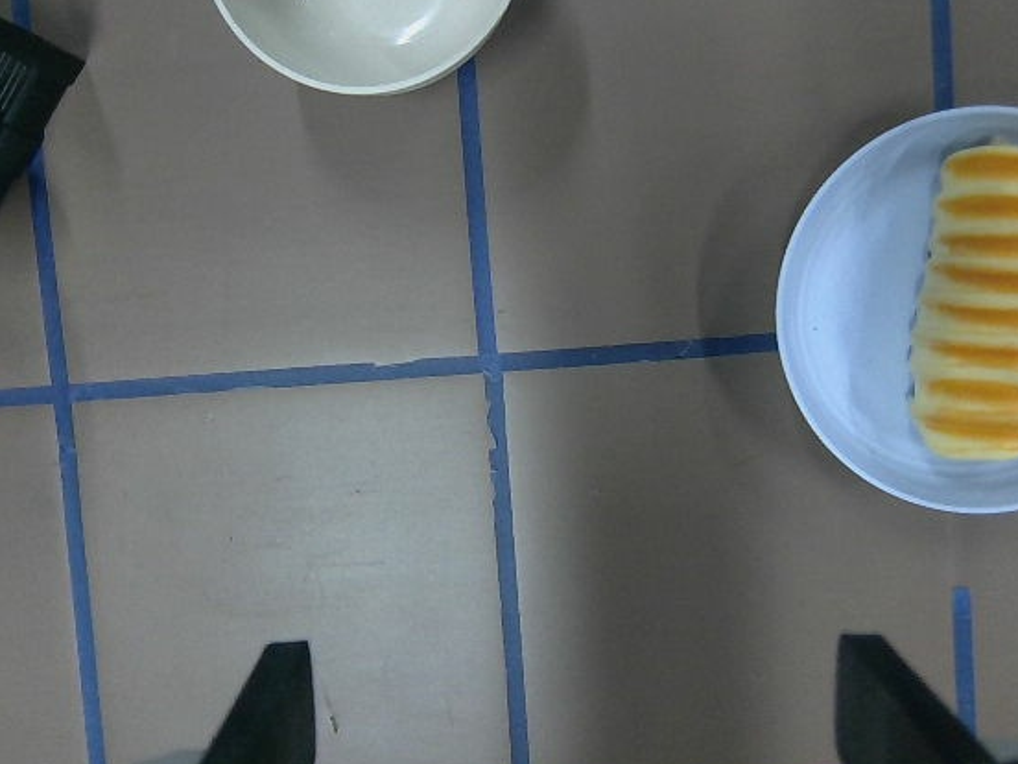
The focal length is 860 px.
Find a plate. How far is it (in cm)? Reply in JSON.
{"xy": [852, 270], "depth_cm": 44.5}
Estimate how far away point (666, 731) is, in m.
0.47
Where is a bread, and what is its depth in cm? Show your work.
Location: (987, 340)
Endpoints: (970, 457), (1017, 145)
Size in pixels = √((1017 - 970)² + (457 - 145)²) = 316 px
True size ≈ 15.0 cm
Depth = focal length · true size / size in pixels = 860 · 15.0 / 316 = 40.8 cm
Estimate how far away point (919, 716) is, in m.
0.12
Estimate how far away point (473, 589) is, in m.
0.47
